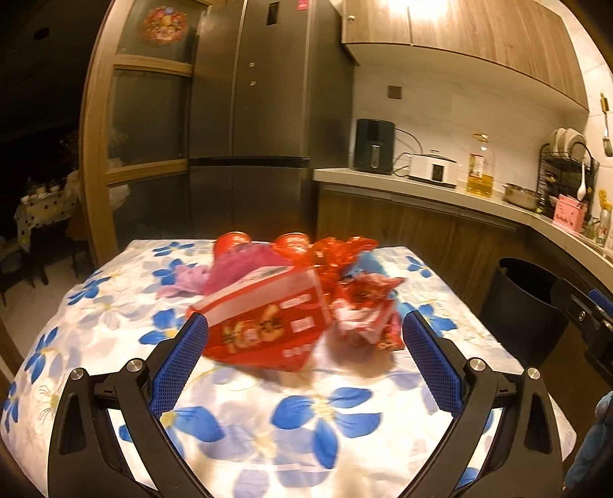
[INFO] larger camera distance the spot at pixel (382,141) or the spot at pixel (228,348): the spot at pixel (382,141)
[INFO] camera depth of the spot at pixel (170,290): 32.0 centimetres
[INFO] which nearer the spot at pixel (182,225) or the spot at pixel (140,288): the spot at pixel (140,288)
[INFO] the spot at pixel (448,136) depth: 110.2 centimetres
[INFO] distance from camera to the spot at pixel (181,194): 123.5 centimetres
